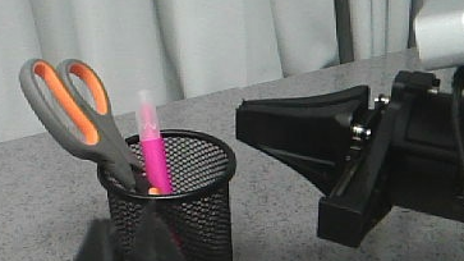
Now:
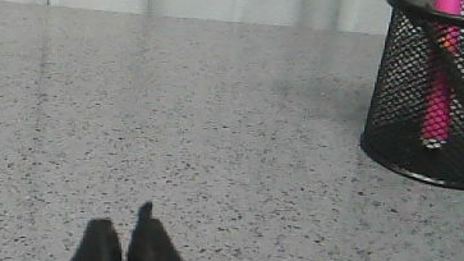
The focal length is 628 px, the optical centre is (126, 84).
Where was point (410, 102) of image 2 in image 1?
hidden
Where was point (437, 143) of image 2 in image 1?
out of view
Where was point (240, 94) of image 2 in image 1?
[7, 260]
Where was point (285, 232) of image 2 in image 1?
out of view
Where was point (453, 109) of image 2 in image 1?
hidden
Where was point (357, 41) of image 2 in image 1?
hidden
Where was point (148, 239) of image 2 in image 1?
on the gripper
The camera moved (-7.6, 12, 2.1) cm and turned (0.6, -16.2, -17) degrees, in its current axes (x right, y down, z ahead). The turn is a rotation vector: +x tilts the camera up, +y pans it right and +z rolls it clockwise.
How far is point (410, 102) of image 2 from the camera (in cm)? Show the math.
Match in image 1: hidden, so can't triangulate
Estimated depth ≈ 36.7 cm
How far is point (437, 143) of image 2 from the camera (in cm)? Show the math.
Match in image 1: out of view, so can't triangulate
Estimated depth ≈ 36.4 cm
